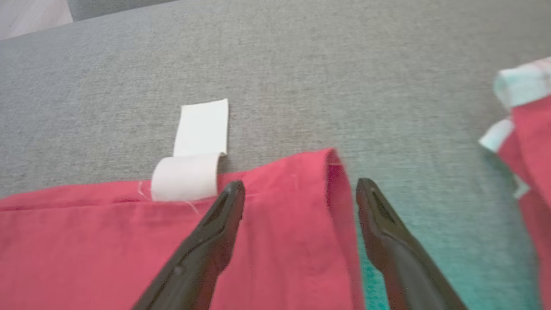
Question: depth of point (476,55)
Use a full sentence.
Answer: Seen from the camera, point (476,55) lies at a depth of 5.3 inches.

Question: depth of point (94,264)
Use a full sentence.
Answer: Seen from the camera, point (94,264) lies at a depth of 4.5 inches.

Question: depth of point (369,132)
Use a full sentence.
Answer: Seen from the camera, point (369,132) lies at a depth of 4.8 inches.

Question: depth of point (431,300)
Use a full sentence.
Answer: Seen from the camera, point (431,300) lies at a depth of 2.3 inches.

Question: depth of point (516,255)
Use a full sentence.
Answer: Seen from the camera, point (516,255) lies at a depth of 3.5 inches.

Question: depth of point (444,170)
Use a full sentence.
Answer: Seen from the camera, point (444,170) lies at a depth of 4.2 inches.

